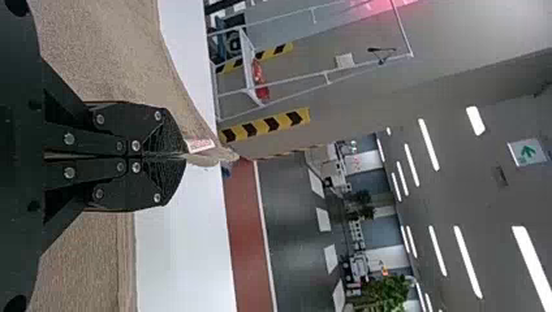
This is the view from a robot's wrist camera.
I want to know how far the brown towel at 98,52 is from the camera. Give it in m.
about 0.286 m
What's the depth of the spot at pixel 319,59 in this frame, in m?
about 2.248 m
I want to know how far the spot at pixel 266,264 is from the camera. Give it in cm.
about 290.1 cm
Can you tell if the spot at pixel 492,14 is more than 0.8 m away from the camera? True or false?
true
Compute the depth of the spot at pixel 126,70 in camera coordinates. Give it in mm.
about 320 mm
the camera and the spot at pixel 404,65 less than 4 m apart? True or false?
true
